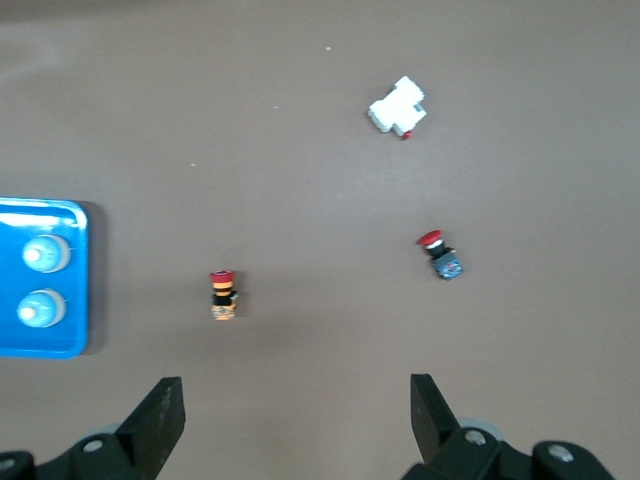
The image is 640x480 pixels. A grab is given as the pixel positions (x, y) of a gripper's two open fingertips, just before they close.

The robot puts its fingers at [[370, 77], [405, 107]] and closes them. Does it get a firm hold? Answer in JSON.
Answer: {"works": false, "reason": "finger_hits_object"}

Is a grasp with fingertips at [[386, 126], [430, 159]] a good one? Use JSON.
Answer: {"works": false, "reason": "finger_hits_object"}

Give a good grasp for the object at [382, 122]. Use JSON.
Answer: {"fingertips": [[376, 96], [421, 128]]}

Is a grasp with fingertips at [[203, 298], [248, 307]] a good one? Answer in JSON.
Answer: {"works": true}

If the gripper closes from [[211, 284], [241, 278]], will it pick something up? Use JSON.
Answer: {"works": true}

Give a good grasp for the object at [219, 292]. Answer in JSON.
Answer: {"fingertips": [[209, 292], [244, 292]]}

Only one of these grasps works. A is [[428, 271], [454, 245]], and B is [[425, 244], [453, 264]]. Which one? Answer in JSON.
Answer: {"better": "A", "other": "too_narrow"}

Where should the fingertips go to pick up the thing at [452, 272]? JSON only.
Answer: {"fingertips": [[424, 263], [454, 245]]}

